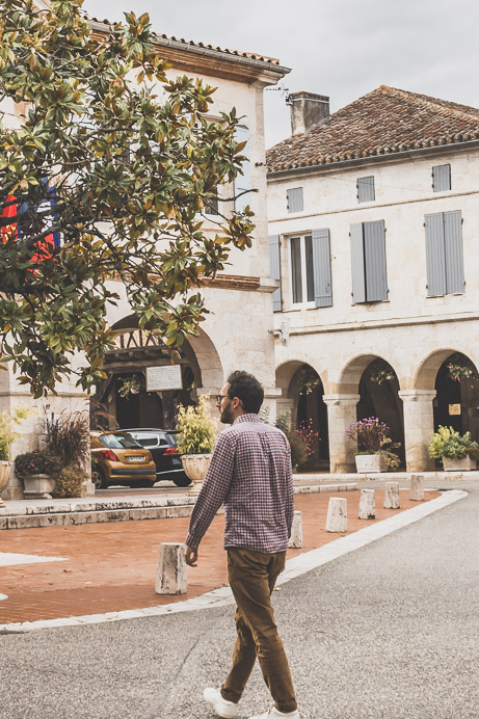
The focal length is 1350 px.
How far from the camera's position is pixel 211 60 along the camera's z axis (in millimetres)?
28286

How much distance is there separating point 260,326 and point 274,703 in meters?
22.5

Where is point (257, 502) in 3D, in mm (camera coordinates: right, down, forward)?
(86, 701, 6751)

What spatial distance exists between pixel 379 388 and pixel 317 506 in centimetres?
1738

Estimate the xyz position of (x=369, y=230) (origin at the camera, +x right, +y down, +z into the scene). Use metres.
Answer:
(3.73, -3.71, 38.58)

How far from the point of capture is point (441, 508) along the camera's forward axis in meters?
23.2

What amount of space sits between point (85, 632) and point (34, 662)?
1389mm

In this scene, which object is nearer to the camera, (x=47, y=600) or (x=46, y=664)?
(x=46, y=664)

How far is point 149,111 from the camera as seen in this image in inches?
440

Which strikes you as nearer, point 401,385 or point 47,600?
point 47,600

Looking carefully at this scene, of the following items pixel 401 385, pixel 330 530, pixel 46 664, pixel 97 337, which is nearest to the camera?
pixel 46 664

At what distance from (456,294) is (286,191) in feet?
21.9

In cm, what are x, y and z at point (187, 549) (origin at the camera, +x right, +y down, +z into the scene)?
(-27, 97, 703)

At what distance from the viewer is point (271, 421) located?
106 ft

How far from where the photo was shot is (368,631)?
31.5ft

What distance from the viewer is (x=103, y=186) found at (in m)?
11.1

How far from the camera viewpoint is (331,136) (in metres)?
40.9

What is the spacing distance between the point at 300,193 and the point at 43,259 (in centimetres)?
2840

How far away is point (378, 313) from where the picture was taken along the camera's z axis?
38488 mm

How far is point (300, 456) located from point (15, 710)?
97.1ft

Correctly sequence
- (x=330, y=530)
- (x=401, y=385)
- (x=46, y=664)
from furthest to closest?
(x=401, y=385) > (x=330, y=530) > (x=46, y=664)

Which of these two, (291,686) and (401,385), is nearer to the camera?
(291,686)

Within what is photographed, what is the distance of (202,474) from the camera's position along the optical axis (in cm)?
2490
